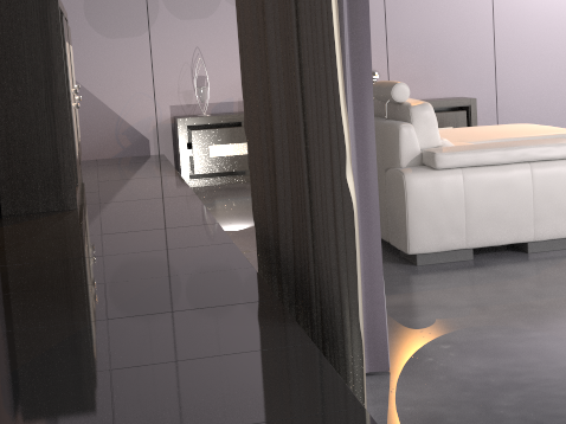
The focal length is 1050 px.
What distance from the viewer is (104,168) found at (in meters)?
7.39

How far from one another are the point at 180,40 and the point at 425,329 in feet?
17.8

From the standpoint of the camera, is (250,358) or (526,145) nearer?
(250,358)

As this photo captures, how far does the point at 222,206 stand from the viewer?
7.31 m

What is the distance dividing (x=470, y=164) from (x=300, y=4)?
1.92 meters

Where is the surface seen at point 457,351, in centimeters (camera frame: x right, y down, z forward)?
(59, 47, 353)

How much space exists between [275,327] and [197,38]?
6175 mm

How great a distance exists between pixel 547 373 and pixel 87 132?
610 centimetres

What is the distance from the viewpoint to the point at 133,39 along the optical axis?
28.4 feet

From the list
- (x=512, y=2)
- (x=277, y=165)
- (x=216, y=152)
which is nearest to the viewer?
(x=277, y=165)

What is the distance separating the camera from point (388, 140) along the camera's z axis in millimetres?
5056

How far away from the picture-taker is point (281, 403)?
2.25 metres

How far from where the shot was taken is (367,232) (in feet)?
10.7

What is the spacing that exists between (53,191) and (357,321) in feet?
9.63

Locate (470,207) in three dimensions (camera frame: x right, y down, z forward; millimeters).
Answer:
(884, -19, 4890)

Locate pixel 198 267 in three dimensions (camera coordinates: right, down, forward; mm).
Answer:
(-294, 193, 3759)

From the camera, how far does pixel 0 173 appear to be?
537 centimetres

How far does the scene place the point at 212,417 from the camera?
7.21ft

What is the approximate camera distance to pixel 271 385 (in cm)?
237

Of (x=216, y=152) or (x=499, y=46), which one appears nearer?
(x=216, y=152)

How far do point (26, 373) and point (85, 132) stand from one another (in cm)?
624

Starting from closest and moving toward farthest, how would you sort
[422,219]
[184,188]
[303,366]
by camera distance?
1. [303,366]
2. [422,219]
3. [184,188]

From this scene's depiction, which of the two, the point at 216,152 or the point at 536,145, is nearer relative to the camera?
the point at 536,145
